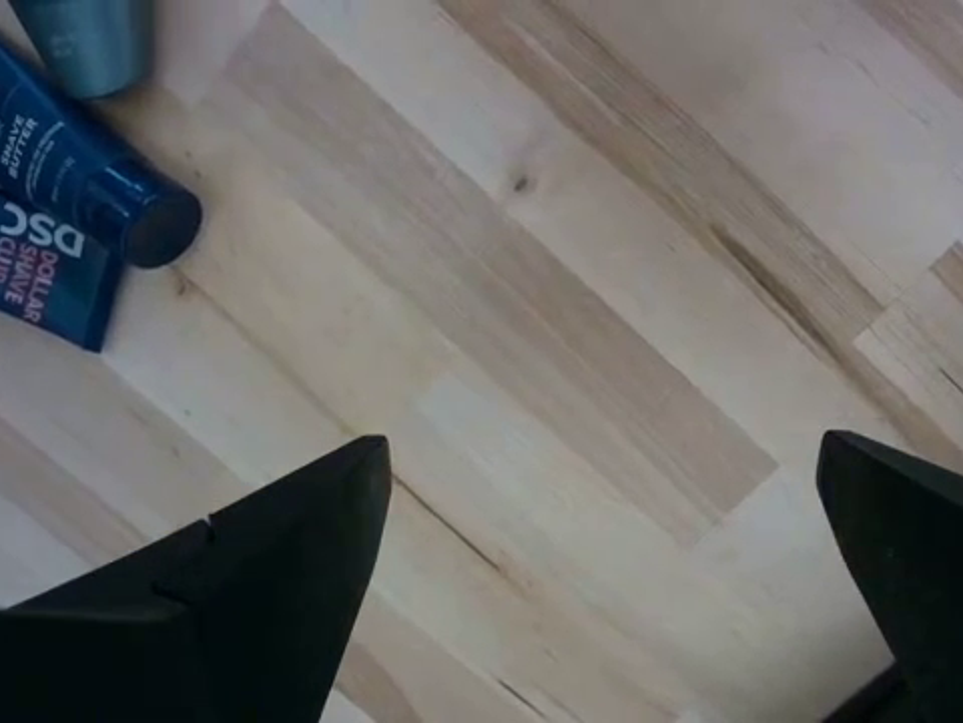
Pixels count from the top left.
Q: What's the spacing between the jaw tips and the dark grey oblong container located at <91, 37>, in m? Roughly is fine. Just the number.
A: 0.19
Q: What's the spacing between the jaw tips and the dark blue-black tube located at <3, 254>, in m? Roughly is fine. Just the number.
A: 0.22
